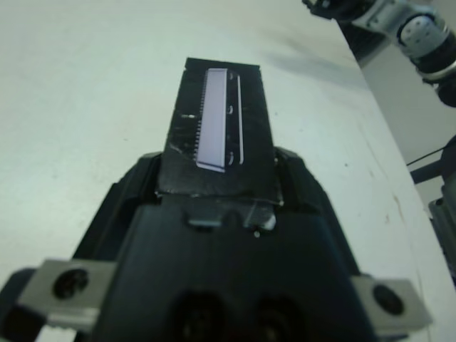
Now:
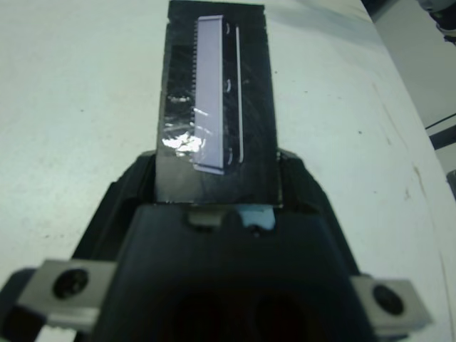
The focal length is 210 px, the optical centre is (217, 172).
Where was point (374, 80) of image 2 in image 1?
[360, 121]
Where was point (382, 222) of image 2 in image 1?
[364, 240]
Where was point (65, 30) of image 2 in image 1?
[116, 77]
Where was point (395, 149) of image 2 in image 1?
[376, 180]
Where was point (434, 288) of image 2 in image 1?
hidden
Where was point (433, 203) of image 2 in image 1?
[411, 228]
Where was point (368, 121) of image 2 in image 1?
[353, 156]
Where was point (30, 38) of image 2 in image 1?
[90, 81]
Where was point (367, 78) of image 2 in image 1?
[353, 120]
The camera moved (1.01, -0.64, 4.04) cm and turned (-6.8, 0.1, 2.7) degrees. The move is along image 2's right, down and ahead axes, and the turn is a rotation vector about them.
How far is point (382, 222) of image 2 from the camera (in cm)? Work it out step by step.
In image 1: (364, 240)
Lens distortion: small
Without the rotation = (364, 240) rotated by (6.8, -0.1, -2.7) degrees = (362, 207)
Parallax in x = 362 − 382 = -20 px
Pixels from centre = 362 − 217 = 145 px
Depth = (focal length × move right − pixels from centre × move ahead) ÷ parallax = (210 × 1.01 − 145 × 4.04) ÷ (-20) = (212.1 − 585.8) ÷ (-20) = -373.7 ÷ (-20) = 18.7 cm
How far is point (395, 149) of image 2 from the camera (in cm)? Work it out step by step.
In image 1: (376, 180)
Lens distortion: small
Without the rotation = (376, 180) rotated by (6.8, -0.1, -2.7) degrees = (376, 148)
Parallax in x = 376 − 395 = -19 px
Pixels from centre = 376 − 217 = 159 px
Depth = (focal length × move right − pixels from centre × move ahead) ÷ parallax = (210 × 1.01 − 159 × 4.04) ÷ (-19) = (212.1 − 642.36) ÷ (-19) = -430.26 ÷ (-19) = 22.6 cm
